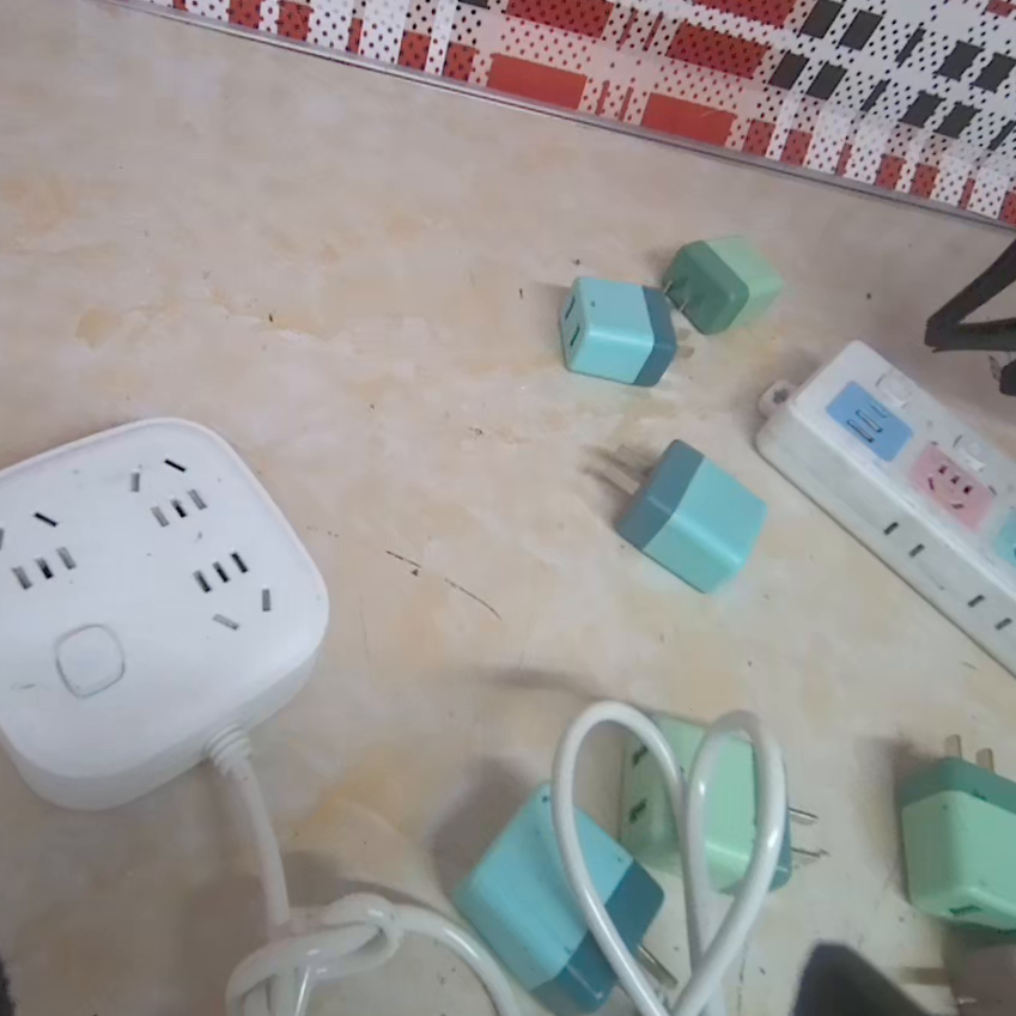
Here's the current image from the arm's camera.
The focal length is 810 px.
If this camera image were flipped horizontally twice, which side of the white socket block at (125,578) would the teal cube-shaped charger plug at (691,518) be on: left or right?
right
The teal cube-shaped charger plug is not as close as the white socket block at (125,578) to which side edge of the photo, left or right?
left
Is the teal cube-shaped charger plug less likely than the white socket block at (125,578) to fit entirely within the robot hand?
no
